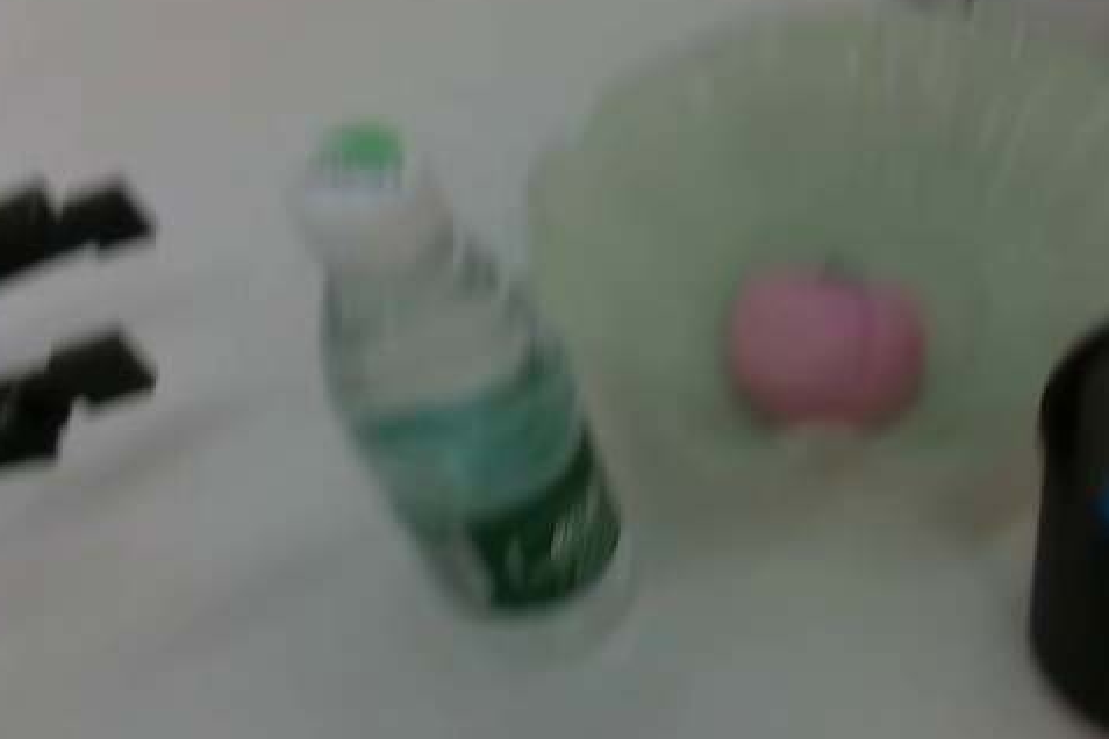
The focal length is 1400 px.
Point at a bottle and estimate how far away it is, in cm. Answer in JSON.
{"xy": [447, 375], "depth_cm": 33.3}
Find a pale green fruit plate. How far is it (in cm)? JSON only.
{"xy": [959, 159], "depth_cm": 50.8}
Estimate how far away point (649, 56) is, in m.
0.606
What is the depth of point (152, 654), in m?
0.447
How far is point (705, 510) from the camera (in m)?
0.452
